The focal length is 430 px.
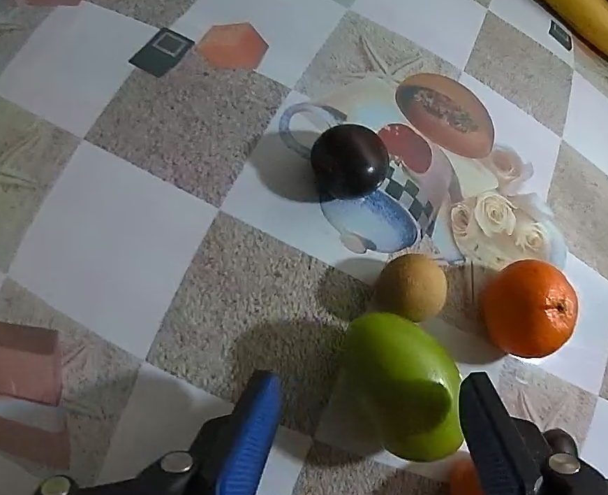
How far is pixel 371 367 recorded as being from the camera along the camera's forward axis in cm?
12.2

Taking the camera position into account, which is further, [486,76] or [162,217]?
[486,76]

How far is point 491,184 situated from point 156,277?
15.0cm

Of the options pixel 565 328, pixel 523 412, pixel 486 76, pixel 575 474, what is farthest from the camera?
pixel 486 76

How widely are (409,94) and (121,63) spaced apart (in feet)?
0.43

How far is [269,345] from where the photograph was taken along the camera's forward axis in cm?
15.1

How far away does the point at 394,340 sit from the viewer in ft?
0.40

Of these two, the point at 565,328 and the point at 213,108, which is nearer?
the point at 565,328

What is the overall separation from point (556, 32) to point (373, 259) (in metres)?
0.21

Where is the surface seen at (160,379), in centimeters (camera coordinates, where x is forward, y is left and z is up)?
(14.0, 5.2, -4.5)

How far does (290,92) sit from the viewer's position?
176 mm

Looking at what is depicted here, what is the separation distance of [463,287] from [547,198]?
0.237 ft

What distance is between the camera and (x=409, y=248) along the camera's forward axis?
0.555 ft

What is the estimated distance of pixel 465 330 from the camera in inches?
6.51

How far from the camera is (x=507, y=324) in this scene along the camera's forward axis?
0.15m

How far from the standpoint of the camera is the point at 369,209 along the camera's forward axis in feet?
0.56

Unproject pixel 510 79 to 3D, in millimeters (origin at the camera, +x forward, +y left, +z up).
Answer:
(202, -110, 94)

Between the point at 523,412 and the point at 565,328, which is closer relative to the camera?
the point at 565,328

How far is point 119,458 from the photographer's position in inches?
5.10

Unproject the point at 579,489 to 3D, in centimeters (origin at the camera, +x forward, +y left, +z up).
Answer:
(5.7, -4.8, -4.4)

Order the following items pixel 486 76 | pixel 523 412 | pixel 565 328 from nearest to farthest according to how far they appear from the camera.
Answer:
pixel 565 328 < pixel 523 412 < pixel 486 76

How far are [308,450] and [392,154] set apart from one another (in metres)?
0.12

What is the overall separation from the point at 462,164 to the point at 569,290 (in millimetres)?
75
